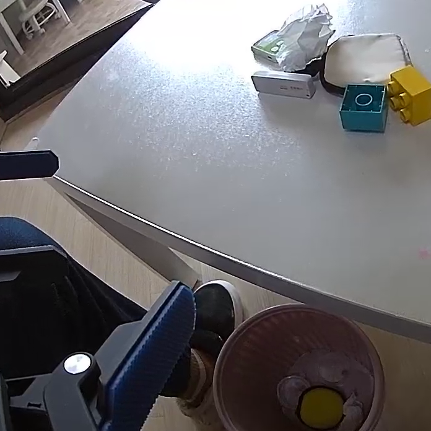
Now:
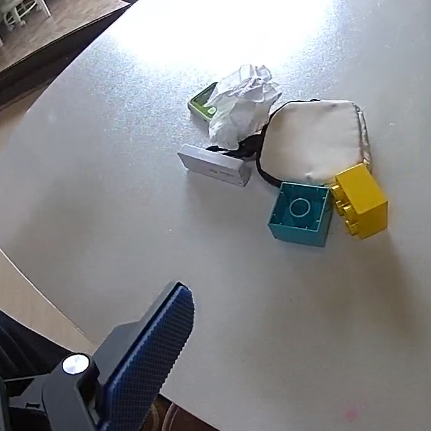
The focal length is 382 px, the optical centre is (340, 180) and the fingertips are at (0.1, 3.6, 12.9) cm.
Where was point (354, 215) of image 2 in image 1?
[409, 99]
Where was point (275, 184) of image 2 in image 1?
[339, 91]
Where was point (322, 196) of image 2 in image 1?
[380, 90]
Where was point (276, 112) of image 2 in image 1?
[333, 43]
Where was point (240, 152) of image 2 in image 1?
[307, 71]
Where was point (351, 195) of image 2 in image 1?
[405, 84]
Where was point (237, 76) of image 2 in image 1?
[301, 12]
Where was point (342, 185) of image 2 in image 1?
[396, 79]
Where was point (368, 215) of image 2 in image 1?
[420, 97]
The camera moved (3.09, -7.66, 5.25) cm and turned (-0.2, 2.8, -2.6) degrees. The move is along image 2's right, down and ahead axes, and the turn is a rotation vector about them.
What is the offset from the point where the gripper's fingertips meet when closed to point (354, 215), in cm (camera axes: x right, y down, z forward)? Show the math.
In image 1: (409, 99)
Lens distortion: small
Without the rotation = (409, 99) rotated by (0.2, -2.8, 2.6) degrees = (394, 101)
Parallax in y = 101 - 215 = -114 px
Pixels from centre = 101 - 180 = -79 px
Depth = (focal length × move down - pixels from centre × move ahead) / parallax = (382 × (-7.66) - (-79) × 5.25) / (-114) = (-2926.12 - (-414.75)) / (-114) = -2511.37 / (-114) = 22.0 cm
Right of the camera = (x - centre x) × depth / focal length = (354 - 340) × 22.0 / 382 = 0.8 cm
Down from the camera = (y - centre y) × depth / focal length = (215 - 180) × 22.0 / 382 = 2.0 cm
From the fingertips = (right, down, depth) - fingertips = (0.8, 2.0, 22.0) - (0.1, 3.6, 12.9) = (0.7, -1.6, 9.1) cm
Would the fingertips close on that exact spot? no
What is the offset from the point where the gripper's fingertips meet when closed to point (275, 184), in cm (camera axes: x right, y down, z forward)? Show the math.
In image 1: (339, 91)
Lens distortion: small
Without the rotation = (339, 91) rotated by (0.2, -2.8, 2.6) degrees = (324, 89)
Parallax in y = 89 - 184 = -95 px
Pixels from centre = 89 - 180 = -91 px
Depth = (focal length × move down - pixels from centre × move ahead) / parallax = (382 × (-7.66) - (-91) × 5.25) / (-95) = (-2926.12 - (-477.75)) / (-95) = -2448.37 / (-95) = 25.8 cm
Right of the camera = (x - centre x) × depth / focal length = (275 - 340) × 25.8 / 382 = -4.4 cm
Down from the camera = (y - centre y) × depth / focal length = (184 - 180) × 25.8 / 382 = 0.3 cm
From the fingertips = (right, down, depth) - fingertips = (-4.4, 0.3, 25.8) - (0.1, 3.6, 12.9) = (-4.5, -3.3, 12.9) cm
Would the fingertips close on that exact spot? no
